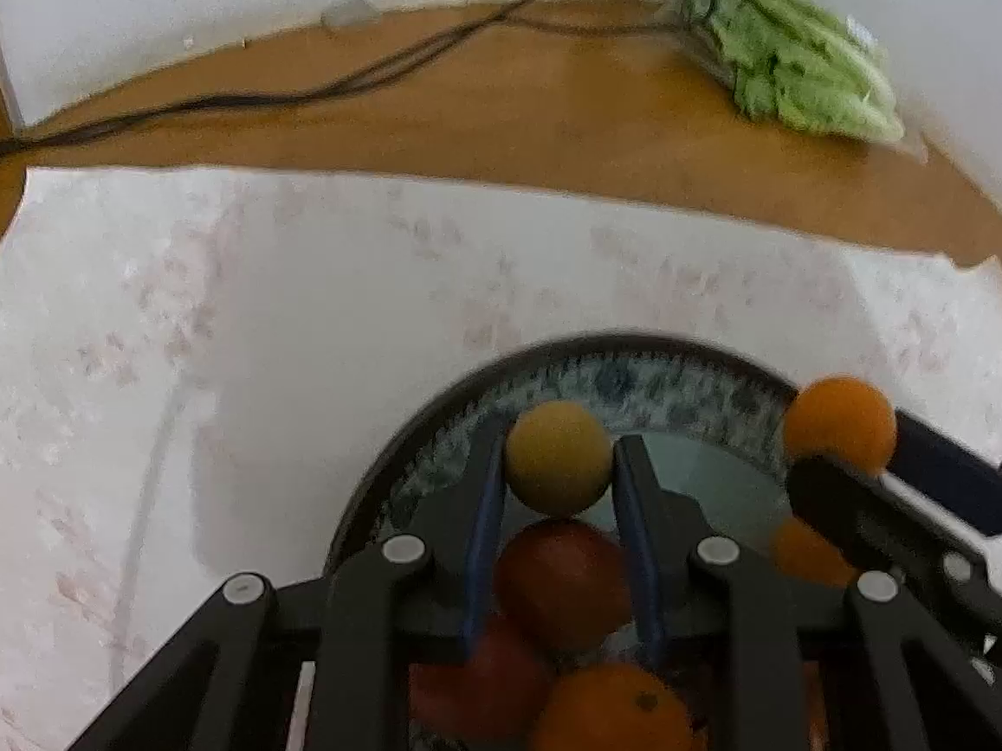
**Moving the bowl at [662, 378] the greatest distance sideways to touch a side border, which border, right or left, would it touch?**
left

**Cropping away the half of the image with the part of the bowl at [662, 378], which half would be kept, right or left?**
left

